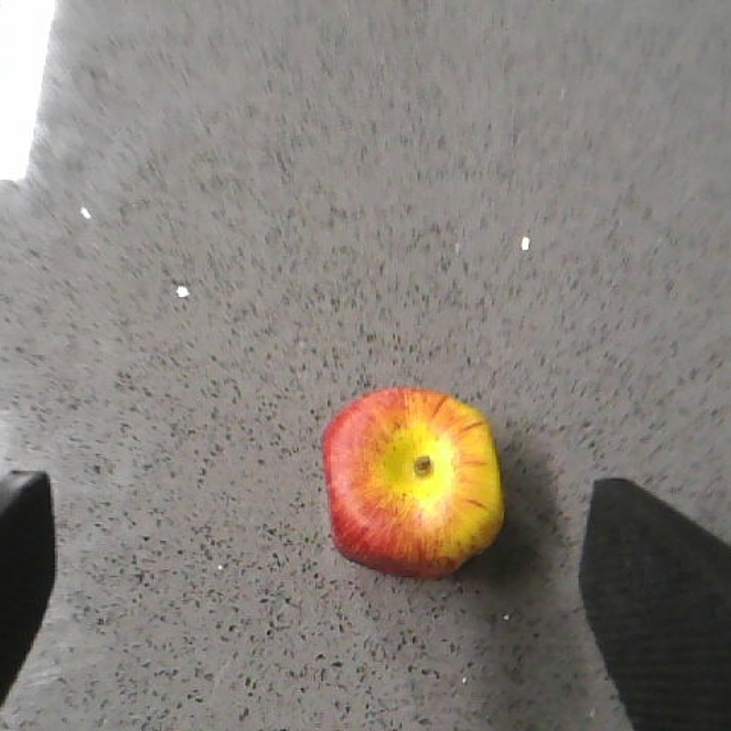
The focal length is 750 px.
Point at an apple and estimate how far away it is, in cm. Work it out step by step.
Location: (410, 453)
Endpoints: (403, 386), (424, 575)
Size in pixels = sqrt((424 - 403)**2 + (575 - 386)**2) = 190 px
Physical size ~ 6.6 cm
Distance from the camera = focal length * physical size / size in pixels = 750 * 6.6 / 190 = 26.1 cm
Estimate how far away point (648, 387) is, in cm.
33.9
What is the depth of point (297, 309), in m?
0.356
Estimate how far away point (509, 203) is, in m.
0.381
